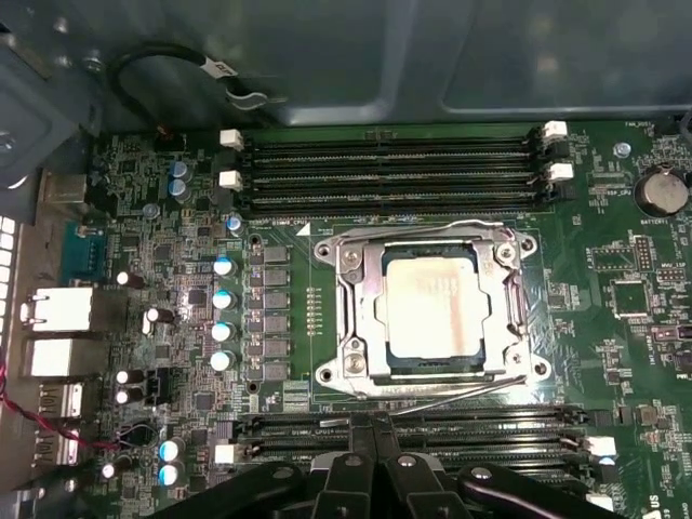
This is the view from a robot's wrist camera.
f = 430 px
Operator: The cpu cover at pixel (507,314) — depth?
(a) 18.6 centimetres
(b) 35.7 centimetres
(c) 9.7 centimetres
Robot: (a) 18.6 centimetres
Operator: Distance of the thin lever at pixel (465,394) from the lens?
(a) 31.2 centimetres
(b) 18.3 centimetres
Robot: (b) 18.3 centimetres
Operator: Estimate how far the spot at pixel (300,239) lies from the cpu cover at pixel (507,314) in the physical scene.
(a) 4.2 centimetres
(b) 9.8 centimetres
(c) 6.4 centimetres
Robot: (b) 9.8 centimetres
Operator: quick q: the motherboard at pixel (606,358) under 34 centimetres from the cam?
(a) Yes
(b) No
Robot: (a) Yes
Operator: So how far away from us is the spot at pixel (638,27) in this picture?
(a) 74.3 centimetres
(b) 15.2 centimetres
(c) 25.8 centimetres
(d) 43.8 centimetres
Robot: (b) 15.2 centimetres
